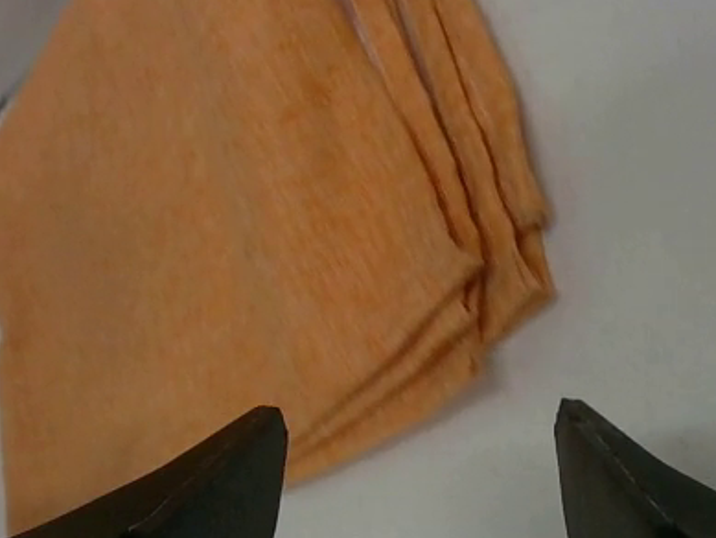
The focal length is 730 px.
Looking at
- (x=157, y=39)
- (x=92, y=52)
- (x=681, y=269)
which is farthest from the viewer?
(x=92, y=52)

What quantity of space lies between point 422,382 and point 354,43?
12.8 cm

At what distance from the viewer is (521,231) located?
8.62 inches

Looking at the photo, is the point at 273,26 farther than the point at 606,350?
Yes

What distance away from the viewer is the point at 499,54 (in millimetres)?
242

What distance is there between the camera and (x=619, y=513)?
9.0 centimetres

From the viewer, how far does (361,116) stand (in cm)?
27.1

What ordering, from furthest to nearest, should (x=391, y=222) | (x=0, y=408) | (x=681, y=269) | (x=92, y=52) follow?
(x=0, y=408) → (x=92, y=52) → (x=391, y=222) → (x=681, y=269)

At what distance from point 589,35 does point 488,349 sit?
101 mm

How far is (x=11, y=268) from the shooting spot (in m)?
0.55

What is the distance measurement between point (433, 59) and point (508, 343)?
0.10 meters

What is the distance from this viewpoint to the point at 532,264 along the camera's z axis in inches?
8.43

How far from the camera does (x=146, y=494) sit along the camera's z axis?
9.9 cm

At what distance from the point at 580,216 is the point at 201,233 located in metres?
0.21

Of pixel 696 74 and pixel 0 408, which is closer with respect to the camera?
pixel 696 74

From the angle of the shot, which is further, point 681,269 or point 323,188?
point 323,188

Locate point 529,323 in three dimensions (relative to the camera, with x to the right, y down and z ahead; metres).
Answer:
(0.053, 0.017, 0.222)

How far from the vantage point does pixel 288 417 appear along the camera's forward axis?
0.965 ft

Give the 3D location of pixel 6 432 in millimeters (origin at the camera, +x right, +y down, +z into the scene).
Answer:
(-245, 115, 532)

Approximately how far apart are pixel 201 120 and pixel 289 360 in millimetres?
160

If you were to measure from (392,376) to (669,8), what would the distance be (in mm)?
142

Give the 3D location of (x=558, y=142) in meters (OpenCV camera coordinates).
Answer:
(0.062, -0.039, 0.221)

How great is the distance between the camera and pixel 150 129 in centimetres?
40.9
